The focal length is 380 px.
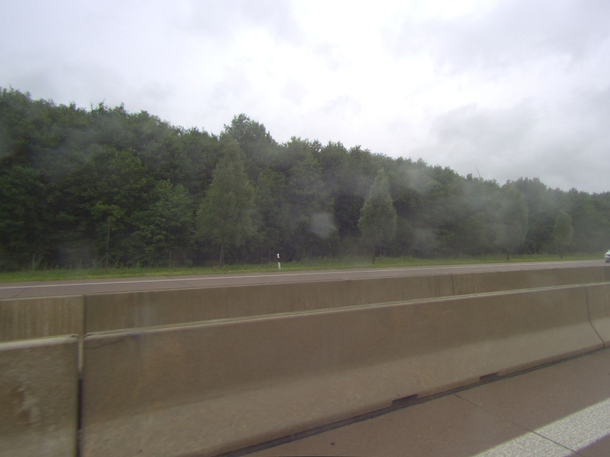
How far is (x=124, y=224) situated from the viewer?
129 feet

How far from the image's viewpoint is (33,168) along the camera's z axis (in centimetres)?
3469

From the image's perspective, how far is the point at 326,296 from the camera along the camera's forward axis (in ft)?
18.9

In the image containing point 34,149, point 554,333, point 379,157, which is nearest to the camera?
point 554,333

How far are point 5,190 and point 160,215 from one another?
1226 cm

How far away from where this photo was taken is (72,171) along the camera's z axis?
3603 centimetres

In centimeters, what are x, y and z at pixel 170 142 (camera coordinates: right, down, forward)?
(-1486, -915, 4225)

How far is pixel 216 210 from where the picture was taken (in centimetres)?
3102

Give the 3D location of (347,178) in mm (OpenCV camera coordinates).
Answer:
(6105, -6796, 52820)

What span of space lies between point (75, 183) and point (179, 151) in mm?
11102

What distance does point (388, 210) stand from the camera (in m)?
40.3

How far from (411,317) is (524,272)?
6070 millimetres

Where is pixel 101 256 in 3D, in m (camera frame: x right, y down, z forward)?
(-19.86, 2.61, 37.48)

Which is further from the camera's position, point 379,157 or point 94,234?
point 379,157

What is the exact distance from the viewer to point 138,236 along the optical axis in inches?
1497

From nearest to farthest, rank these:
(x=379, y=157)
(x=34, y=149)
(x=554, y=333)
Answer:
(x=554, y=333) → (x=34, y=149) → (x=379, y=157)

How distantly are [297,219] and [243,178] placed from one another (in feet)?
50.4

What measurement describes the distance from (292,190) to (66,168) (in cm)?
2497

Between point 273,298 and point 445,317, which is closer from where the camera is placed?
point 445,317

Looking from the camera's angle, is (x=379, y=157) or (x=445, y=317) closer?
(x=445, y=317)

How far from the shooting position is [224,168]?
32012 millimetres

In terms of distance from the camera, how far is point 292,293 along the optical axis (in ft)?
18.2

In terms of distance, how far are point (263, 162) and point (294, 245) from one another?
1540 cm
